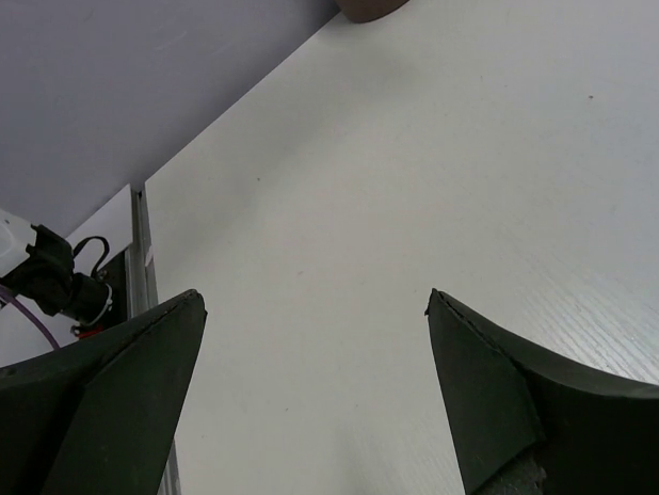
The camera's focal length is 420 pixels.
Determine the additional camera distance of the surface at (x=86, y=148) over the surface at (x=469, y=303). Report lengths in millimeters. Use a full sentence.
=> The depth gap between the surface at (x=469, y=303) and the farther surface at (x=86, y=148) is 429mm.
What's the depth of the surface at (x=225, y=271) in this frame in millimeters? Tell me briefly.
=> The surface at (x=225, y=271) sits 529mm from the camera.
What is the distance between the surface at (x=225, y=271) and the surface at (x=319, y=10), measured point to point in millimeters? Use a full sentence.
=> A straight line from the surface at (x=225, y=271) to the surface at (x=319, y=10) would be 533mm long.
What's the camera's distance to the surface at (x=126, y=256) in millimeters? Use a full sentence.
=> The z-distance from the camera to the surface at (x=126, y=256) is 675mm.
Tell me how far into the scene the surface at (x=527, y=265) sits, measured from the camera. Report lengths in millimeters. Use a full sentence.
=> The surface at (x=527, y=265) has a depth from the camera of 332mm.
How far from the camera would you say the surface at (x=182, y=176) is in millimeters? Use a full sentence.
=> From the viewpoint of this photo, the surface at (x=182, y=176) is 729mm away.
